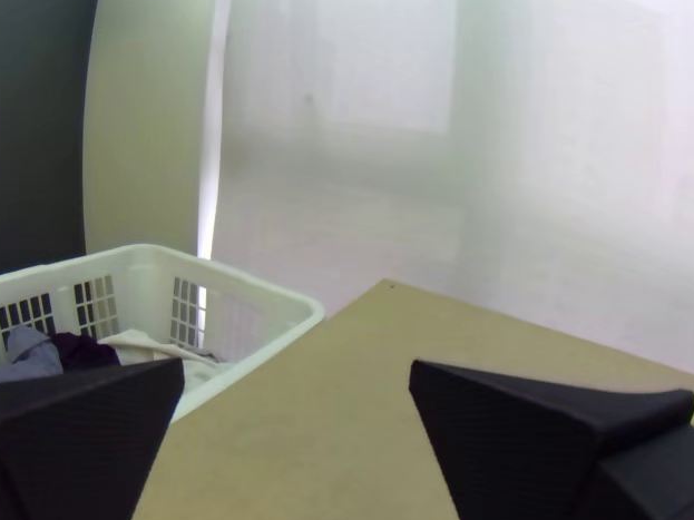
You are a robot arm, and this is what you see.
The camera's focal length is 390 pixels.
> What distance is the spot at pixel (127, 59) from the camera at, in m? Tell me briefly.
0.799 meters from the camera.
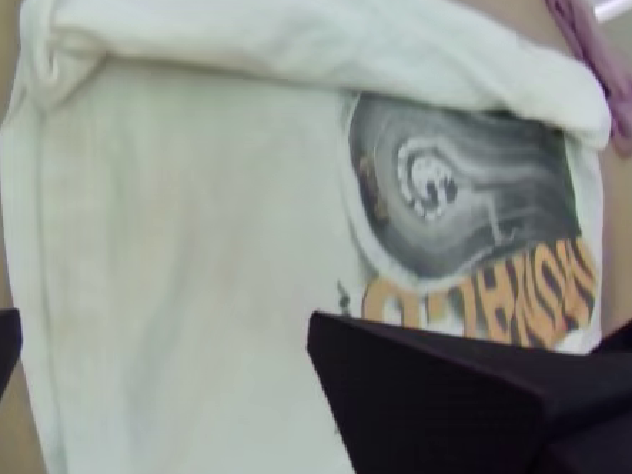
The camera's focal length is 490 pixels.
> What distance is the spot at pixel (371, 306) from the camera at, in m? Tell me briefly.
0.318 meters from the camera.
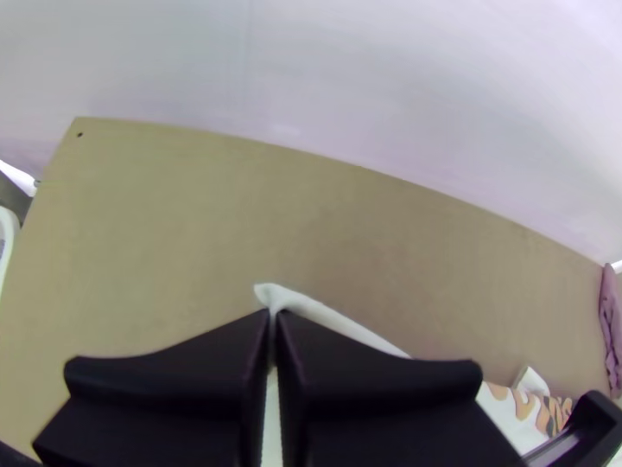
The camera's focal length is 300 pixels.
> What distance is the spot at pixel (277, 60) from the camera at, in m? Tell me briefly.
0.266 meters from the camera.
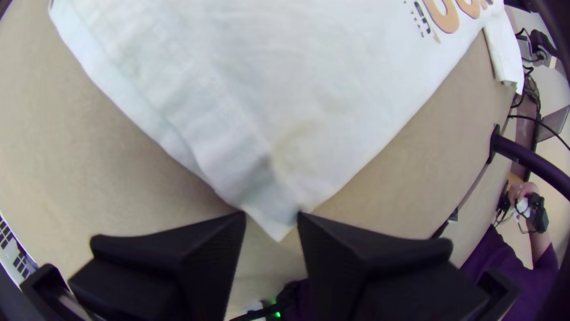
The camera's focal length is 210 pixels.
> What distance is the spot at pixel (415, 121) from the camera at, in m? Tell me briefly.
0.119 meters from the camera.
